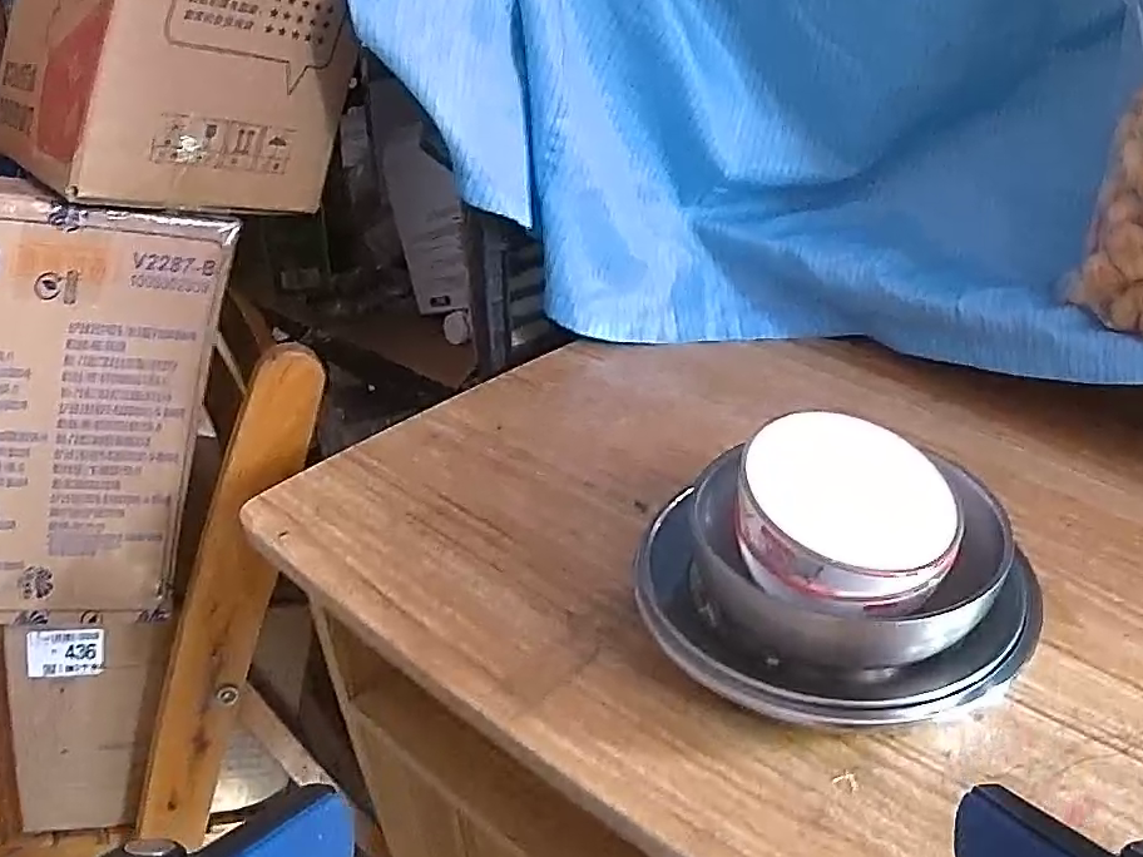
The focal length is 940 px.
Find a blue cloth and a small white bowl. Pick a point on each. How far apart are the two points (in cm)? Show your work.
Blue cloth: pixel (751, 0), depth ≈ 51.5 cm
Small white bowl: pixel (847, 521), depth ≈ 33.8 cm
Difference in the image plane ≈ 34.3 cm
Depth difference = 51.5 − 33.8 = 17.7 cm
Total distance = √(difference in the image plane² + depth difference²) = √(34.3² + 17.7²) = 38.6 cm
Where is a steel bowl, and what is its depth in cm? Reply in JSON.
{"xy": [792, 629], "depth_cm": 33.2}
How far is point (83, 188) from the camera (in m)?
0.407
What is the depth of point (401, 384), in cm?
70.0
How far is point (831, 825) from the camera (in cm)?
31.4
